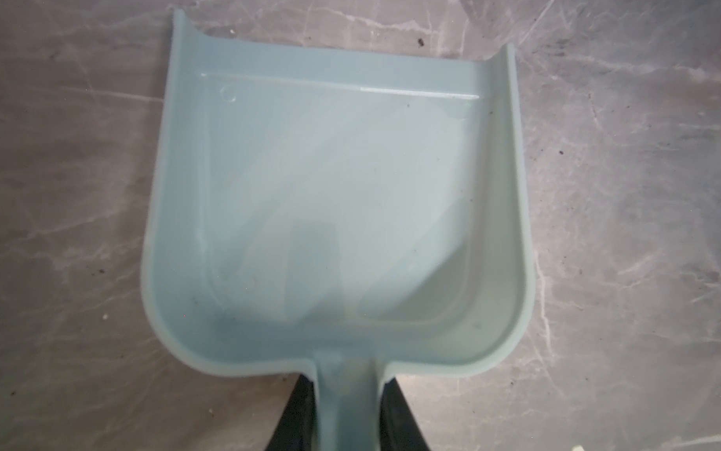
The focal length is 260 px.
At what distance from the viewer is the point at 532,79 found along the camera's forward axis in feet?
0.460

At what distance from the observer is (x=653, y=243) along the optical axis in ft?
0.519

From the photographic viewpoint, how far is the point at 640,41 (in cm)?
15.8

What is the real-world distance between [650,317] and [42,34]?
0.309 metres

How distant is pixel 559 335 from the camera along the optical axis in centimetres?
14.2

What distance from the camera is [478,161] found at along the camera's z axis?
11.5 cm

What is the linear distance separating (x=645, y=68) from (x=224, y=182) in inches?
9.13

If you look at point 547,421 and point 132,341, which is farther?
point 547,421

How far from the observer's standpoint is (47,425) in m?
0.089

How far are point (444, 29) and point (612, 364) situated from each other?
18.5cm

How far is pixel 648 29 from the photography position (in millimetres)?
159

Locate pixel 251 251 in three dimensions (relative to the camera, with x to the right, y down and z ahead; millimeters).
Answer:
(-42, 9, 99)

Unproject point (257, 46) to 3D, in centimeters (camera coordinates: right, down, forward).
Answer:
(-4.3, -6.9, 10.5)

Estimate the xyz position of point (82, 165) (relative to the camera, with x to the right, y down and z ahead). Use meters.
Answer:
(-0.104, -0.021, 0.092)

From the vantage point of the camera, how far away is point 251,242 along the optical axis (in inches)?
3.90

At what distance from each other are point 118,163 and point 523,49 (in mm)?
191

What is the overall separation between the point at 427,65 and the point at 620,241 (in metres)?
0.139

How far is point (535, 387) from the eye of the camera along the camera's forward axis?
13.8 cm

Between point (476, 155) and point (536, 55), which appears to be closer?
point (476, 155)

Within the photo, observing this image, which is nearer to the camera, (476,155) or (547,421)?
(476,155)

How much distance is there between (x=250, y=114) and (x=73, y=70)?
2.64 inches
